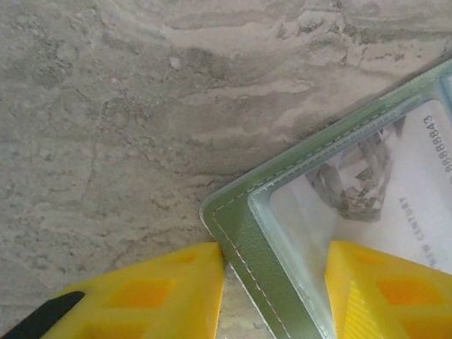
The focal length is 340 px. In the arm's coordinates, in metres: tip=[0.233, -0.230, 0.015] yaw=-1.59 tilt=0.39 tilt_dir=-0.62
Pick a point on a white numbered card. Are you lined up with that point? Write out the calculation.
White numbered card: at (404, 201)
Spot straight below the gripper: (274, 257)
Gap right in the picture ~ 0.036 m
Gap up in the picture ~ 0.016 m
Picture right, in the arm's axes = (cos(yaw), sin(yaw)) = (cos(-1.59), sin(-1.59)) = (-0.019, -1.000)
Picture up, in the arm's axes = (-sin(yaw), cos(yaw)) = (1.000, -0.019)
Move = gap right * picture right + gap up * picture up = 0.036 * (-0.019, -1.000) + 0.016 * (1.000, -0.019) = (0.015, -0.036) m
New position = tip + move = (0.233, -0.230) + (0.015, -0.036) = (0.248, -0.266) m
Length of the move = sqrt(0.015**2 + (-0.036)**2) = 0.039 m
Lined up (within 0.02 m)? 0.039 >= 0.02, so no
